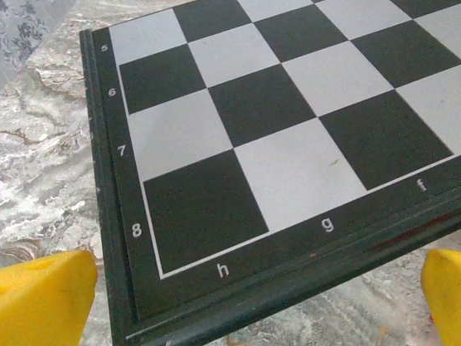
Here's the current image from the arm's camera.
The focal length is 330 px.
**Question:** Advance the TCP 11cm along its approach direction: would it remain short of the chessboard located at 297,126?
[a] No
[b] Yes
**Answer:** [a]

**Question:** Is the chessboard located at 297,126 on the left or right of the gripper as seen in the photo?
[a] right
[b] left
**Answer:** [a]

